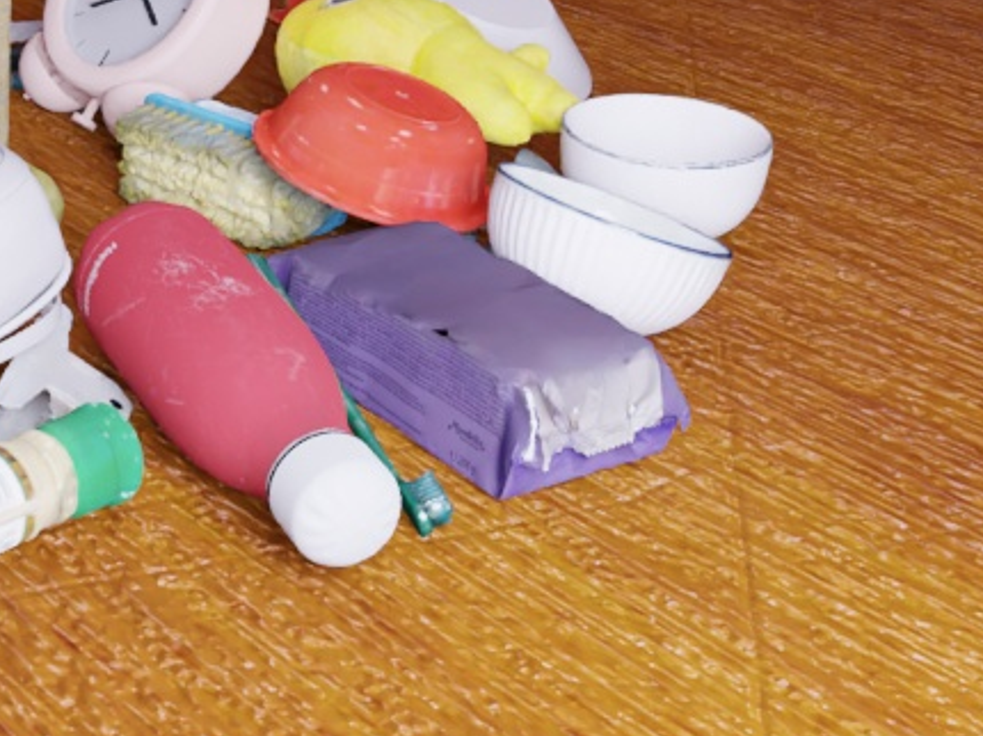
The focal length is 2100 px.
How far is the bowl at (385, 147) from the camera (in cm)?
106.0
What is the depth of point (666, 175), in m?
1.095
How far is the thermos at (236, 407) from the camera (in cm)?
85.2
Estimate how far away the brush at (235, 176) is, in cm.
110.1
